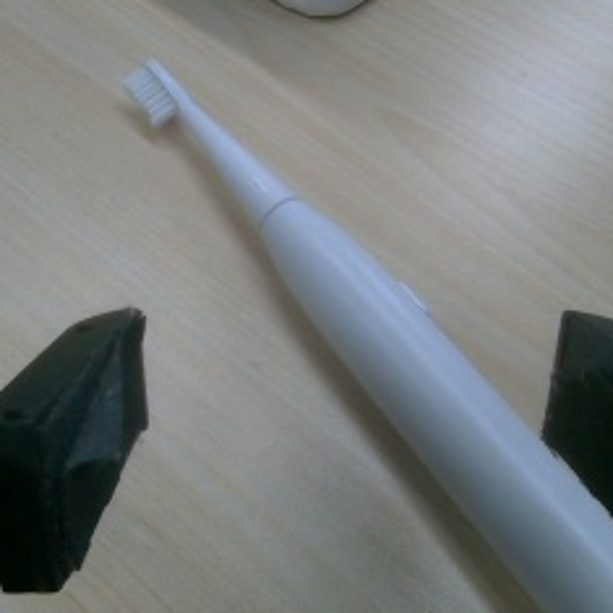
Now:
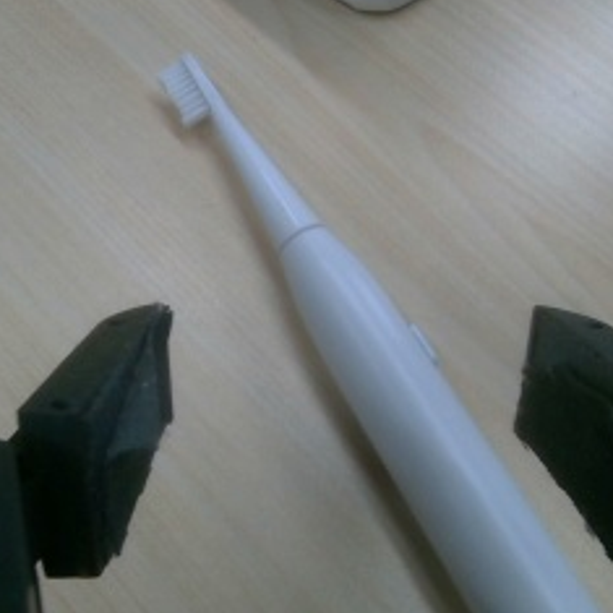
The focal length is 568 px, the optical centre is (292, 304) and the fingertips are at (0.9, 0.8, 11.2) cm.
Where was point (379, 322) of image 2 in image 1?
[367, 280]
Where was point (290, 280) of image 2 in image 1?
[274, 256]
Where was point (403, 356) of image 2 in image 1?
[395, 310]
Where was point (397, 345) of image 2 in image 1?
[388, 301]
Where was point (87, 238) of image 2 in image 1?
[66, 238]
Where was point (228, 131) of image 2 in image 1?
[196, 124]
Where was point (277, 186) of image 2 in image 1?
[250, 168]
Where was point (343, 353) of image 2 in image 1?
[335, 314]
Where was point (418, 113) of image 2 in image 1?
[378, 101]
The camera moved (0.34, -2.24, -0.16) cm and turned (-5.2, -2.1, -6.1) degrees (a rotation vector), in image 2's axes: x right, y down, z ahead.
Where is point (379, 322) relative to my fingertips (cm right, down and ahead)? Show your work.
Same point in image 1: (367, 280)
Lens distortion: small
Corrected for the turn = (367, 280) rotated by (5.2, 2.1, 6.1) degrees = (394, 237)
Parallax in y = 237 - 322 = -85 px
Pixels from centre = 237 - 304 = -67 px
Depth = (focal length × move down - pixels from centre × move ahead) / parallax = (568 × (-2.24) - (-67) × (-0.16)) / (-85) = (-1272.32 - 10.72) / (-85) = -1283.04 / (-85) = 15.1 cm
Right of the camera = (x - centre x) × depth / focal length = (379 - 292) × 15.1 / 568 = 2.3 cm
Down from the camera = (y - centre y) × depth / focal length = (322 - 304) × 15.1 / 568 = 0.5 cm
From the fingertips = (right, down, depth) - fingertips = (2.3, 0.5, 15.1) - (0.9, 0.8, 11.2) = (1.4, -0.3, 3.9) cm
Between the fingers? no
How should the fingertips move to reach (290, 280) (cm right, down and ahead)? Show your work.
Same point in image 1: (274, 256)
Lens distortion: small
Corrected for the turn = (274, 256) rotated by (5.2, 2.1, 6.1) degrees = (303, 203)
Parallax in y = 203 - 280 = -77 px
Pixels from centre = 203 - 304 = -101 px
Depth = (focal length × move down - pixels from centre × move ahead) / parallax = (568 × (-2.24) - (-101) × (-0.16)) / (-77) = (-1272.32 - 16.16) / (-77) = -1288.48 / (-77) = 16.7 cm
Right of the camera = (x - centre x) × depth / focal length = (290 - 292) × 16.7 / 568 = -0.1 cm
Down from the camera = (y - centre y) × depth / focal length = (280 - 304) × 16.7 / 568 = -0.7 cm
From the fingertips = (right, down, depth) - fingertips = (-0.1, -0.7, 16.7) - (0.9, 0.8, 11.2) = (-1.0, -1.5, 5.5) cm
Between the fingers? no
